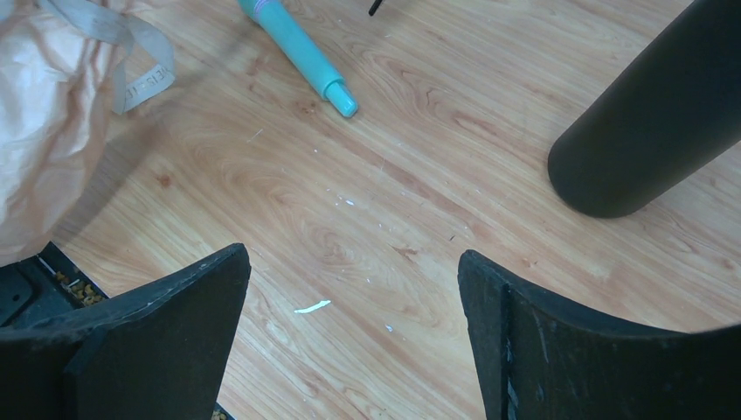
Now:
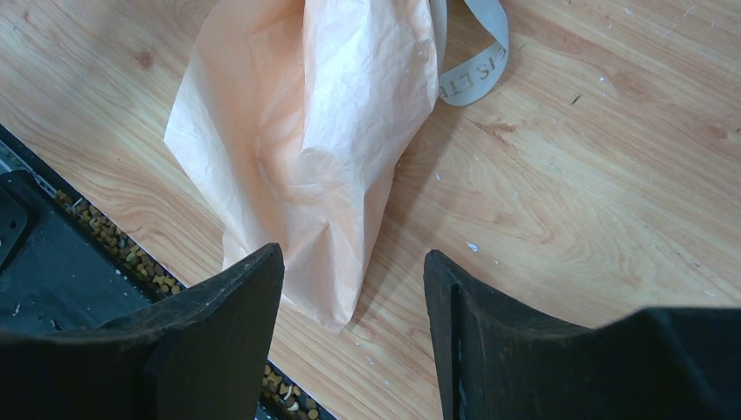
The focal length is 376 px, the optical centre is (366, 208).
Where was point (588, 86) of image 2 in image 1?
[458, 230]
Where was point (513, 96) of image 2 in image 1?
[416, 232]
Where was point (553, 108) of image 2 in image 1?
[439, 242]
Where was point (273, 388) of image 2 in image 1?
out of view
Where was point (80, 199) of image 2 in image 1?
[78, 280]
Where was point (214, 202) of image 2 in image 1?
hidden
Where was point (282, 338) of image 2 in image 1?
[245, 397]
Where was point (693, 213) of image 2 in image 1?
hidden
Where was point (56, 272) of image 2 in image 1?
hidden
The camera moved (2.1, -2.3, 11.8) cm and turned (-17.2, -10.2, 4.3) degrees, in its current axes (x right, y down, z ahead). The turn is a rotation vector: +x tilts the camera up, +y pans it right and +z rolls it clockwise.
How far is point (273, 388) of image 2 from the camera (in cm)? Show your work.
Same point in image 1: out of view, so can't triangulate
Depth by eye: about 26.2 cm
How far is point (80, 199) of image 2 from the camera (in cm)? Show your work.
Same point in image 1: (78, 280)
Lens distortion: small
With the camera's turn undone = (78, 280) rotated by (17.2, 10.2, -4.3) degrees = (178, 181)
Parallax in x = 178 - 80 = 98 px
Pixels from centre = 178 - 366 = -188 px
Depth = (focal length * move right - pixels from centre * move ahead) / parallax = (376 * 2.1 - (-188) * 11.8) / 98 = (789.6 - (-2218.4)) / 98 = 3008 / 98 = 30.7 cm
